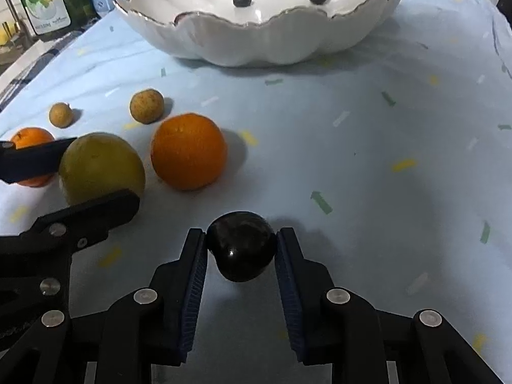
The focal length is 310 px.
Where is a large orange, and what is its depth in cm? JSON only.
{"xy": [189, 147], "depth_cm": 16.5}
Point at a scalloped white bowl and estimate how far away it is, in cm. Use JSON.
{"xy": [195, 32], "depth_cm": 20.1}
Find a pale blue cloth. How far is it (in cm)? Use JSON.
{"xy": [452, 182], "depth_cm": 15.5}
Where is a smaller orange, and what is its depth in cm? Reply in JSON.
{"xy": [31, 136], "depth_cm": 18.9}
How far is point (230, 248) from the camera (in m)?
0.111
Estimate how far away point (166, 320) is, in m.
0.072
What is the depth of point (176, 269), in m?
0.093
